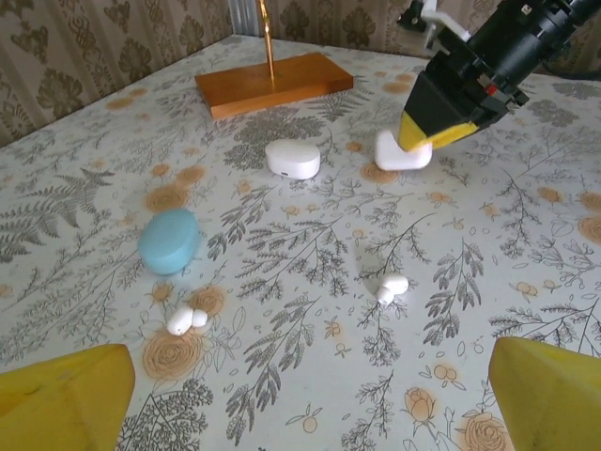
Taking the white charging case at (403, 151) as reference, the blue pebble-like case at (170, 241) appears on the left side in the photo.
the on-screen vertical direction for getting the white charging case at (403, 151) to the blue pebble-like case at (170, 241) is down
